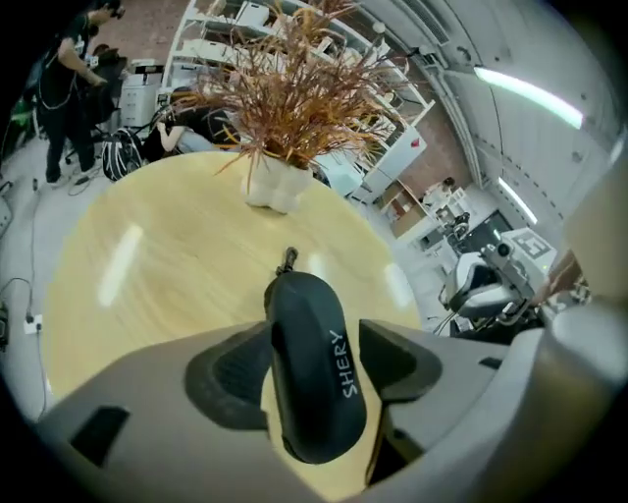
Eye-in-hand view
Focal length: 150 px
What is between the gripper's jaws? A black, rounded case with a small loop at one end is between the jaws.
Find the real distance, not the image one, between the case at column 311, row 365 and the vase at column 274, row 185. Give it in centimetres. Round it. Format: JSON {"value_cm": 20}
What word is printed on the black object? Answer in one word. SHERY
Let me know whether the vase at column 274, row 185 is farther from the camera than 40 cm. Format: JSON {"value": false}
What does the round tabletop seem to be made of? It seems to be made of light-coloured wood or a wood-look material.
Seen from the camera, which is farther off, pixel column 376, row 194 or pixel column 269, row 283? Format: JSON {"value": "pixel column 376, row 194"}
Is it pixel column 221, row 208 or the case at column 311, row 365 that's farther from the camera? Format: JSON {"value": "pixel column 221, row 208"}
